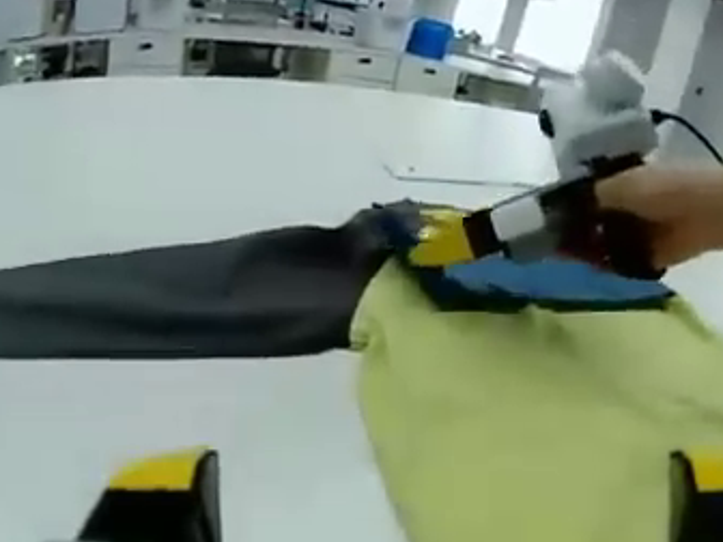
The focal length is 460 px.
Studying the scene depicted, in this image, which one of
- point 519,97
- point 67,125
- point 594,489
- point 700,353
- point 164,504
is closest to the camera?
point 164,504

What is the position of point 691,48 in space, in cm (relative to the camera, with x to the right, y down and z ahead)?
(337.9, -240.8, 342.2)

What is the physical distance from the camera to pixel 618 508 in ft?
0.601

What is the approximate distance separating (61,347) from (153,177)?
0.260 meters

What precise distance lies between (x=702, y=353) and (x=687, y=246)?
149 mm

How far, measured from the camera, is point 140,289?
281 millimetres

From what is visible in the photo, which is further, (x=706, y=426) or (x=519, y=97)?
(x=519, y=97)

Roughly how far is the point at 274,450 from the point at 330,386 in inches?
2.12

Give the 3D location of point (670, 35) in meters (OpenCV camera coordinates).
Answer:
(2.947, -2.380, 3.271)

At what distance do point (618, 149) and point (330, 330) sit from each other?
0.217 m

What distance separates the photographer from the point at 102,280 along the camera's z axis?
282 mm

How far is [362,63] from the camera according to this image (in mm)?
2337

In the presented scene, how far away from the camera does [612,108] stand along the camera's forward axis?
0.247 metres

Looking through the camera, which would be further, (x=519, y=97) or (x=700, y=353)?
(x=519, y=97)

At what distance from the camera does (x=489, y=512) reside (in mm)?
183

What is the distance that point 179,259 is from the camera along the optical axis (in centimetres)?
31.9

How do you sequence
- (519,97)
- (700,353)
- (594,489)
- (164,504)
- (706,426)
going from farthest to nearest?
1. (519,97)
2. (700,353)
3. (706,426)
4. (594,489)
5. (164,504)

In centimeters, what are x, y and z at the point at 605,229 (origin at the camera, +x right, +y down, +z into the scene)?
(16.1, -2.8, 26.9)

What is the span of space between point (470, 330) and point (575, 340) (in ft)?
0.276

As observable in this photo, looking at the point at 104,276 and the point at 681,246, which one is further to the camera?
the point at 104,276

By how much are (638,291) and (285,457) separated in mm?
355

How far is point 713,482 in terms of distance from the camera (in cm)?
7.1

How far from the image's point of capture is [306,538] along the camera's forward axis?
16.5 cm
